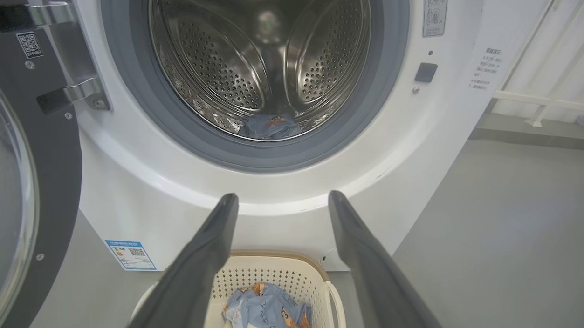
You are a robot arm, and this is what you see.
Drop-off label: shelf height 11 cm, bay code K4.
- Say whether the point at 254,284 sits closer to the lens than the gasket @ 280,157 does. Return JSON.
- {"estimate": false}
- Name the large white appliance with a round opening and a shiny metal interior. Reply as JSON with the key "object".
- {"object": "washing machine"}
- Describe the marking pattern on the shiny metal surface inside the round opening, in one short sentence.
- The metal is dotted with many small round holes.
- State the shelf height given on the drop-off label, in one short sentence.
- The shelf height is 11 cm.
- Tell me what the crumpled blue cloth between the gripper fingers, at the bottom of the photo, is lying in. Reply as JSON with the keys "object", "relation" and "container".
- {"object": "crumpled blue cloth", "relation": "in", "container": "basket"}
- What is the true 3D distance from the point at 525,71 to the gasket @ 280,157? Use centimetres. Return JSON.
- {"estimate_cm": 145.4}
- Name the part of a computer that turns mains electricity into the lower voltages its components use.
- The power supply unit
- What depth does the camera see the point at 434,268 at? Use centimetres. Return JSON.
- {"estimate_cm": 55.3}
